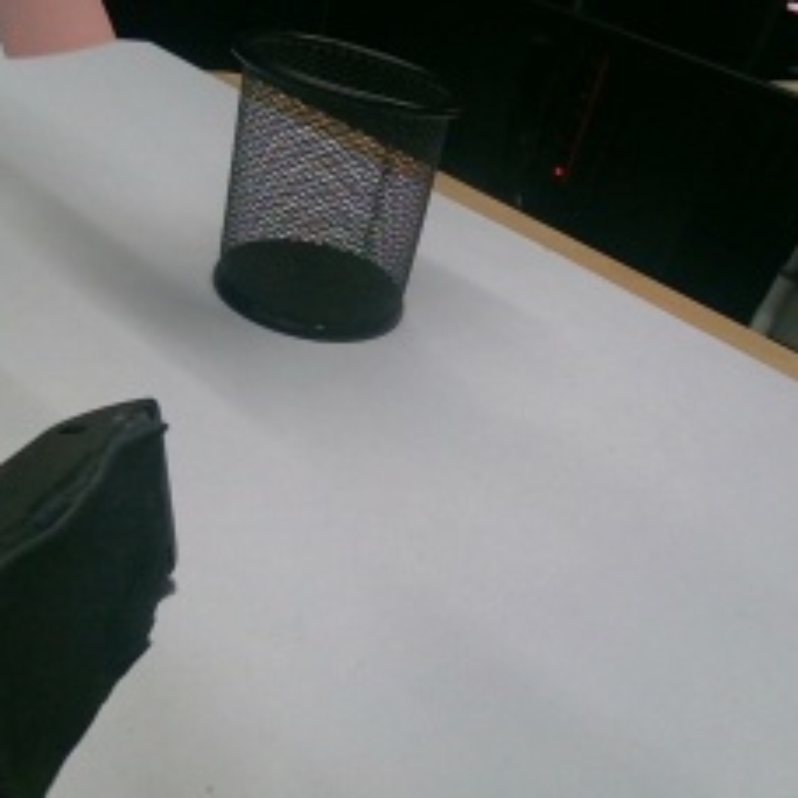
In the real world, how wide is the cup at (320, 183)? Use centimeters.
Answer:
I'd estimate 7.6 centimeters.
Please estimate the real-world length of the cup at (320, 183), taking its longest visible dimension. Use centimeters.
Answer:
It measures roughly 12.6 centimeters.
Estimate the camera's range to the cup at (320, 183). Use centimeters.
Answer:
Estimated at 27.5 centimeters.
